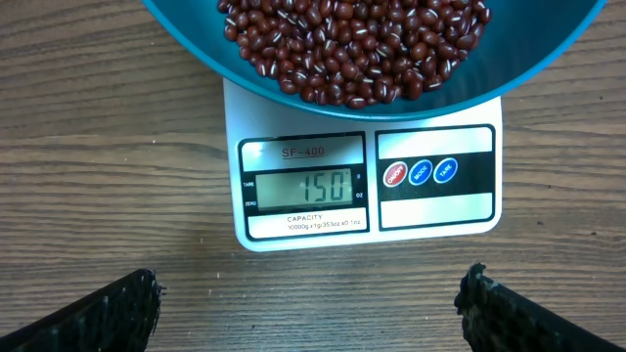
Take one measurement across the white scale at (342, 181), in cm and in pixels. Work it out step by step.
True span ≈ 15.1 cm
Opposite edges: (230, 165), (501, 165)
Span in pixels = 501 − 230 = 271 px
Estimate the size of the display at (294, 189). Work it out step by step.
True span ≈ 5.1 cm
Opposite edges: (257, 192), (351, 186)
Span in pixels = √((351 − 257)² + (192 − 186)²) = 94 px
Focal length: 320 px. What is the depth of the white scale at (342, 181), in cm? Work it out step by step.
Depth = focal length × true span / span in pixels = 320 × 15.1 / 271 = 17.8 cm
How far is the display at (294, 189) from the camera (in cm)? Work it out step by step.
Depth = focal length × true span / span in pixels = 320 × 5.1 / 94 = 17.4 cm
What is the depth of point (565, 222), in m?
0.200
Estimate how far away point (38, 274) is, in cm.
18.2
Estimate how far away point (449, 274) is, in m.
0.195
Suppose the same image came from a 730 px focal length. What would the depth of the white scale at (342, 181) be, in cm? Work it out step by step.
Depth = focal length × true span / span in pixels = 730 × 15.1 / 271 = 40.7 cm
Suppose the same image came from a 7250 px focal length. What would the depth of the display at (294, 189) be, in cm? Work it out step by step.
Depth = focal length × true span / span in pixels = 7250 × 5.1 / 94 = 393.4 cm
